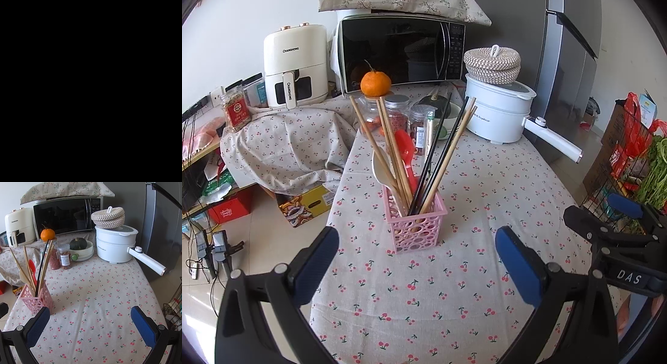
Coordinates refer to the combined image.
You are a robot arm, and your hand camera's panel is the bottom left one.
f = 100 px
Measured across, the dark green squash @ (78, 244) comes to 0.10 m.
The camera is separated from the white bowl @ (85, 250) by 0.48 m.
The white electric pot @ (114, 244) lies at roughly 0.42 m from the camera.
